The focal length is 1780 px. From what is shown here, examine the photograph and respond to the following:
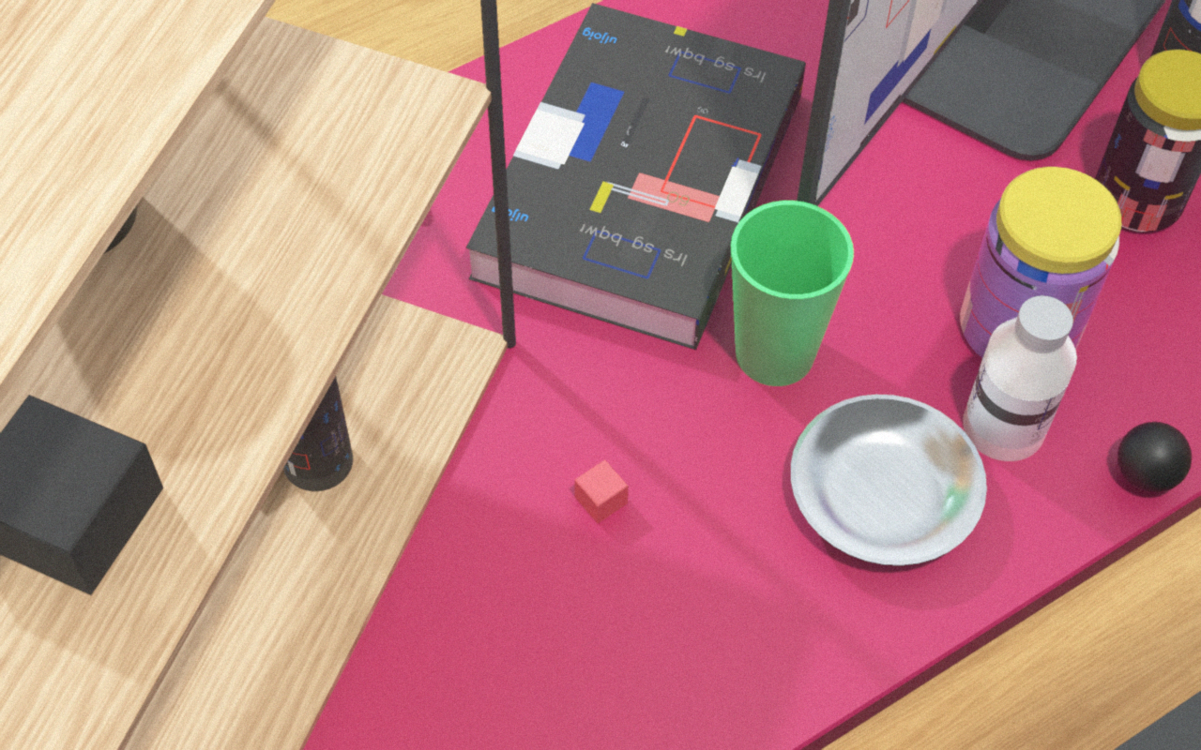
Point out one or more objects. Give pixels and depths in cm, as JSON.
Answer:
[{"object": "bowl", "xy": [889, 479], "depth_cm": 107.5}, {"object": "book", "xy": [640, 173], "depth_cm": 116.2}]

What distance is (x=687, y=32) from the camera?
123.0 centimetres

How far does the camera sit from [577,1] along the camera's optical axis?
2483 mm

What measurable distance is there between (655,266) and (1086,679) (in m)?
1.037

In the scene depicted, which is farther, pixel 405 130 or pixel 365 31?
pixel 365 31

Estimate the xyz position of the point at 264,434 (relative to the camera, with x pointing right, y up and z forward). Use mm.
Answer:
(-154, -27, 812)

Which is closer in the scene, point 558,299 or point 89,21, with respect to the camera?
point 89,21

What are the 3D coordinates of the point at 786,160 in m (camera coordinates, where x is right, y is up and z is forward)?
(0.127, 0.147, 1.214)

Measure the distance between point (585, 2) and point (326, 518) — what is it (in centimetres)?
155.8

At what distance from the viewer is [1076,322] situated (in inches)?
42.41

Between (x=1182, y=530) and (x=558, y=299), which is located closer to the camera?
(x=558, y=299)

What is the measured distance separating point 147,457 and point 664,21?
0.639 metres

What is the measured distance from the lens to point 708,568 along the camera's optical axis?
3.431ft

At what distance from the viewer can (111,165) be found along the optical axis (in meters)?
0.596

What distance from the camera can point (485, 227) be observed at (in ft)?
3.730

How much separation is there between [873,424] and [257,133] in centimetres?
41.6

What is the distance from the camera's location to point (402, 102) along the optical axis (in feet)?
3.023

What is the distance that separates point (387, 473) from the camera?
3.513ft
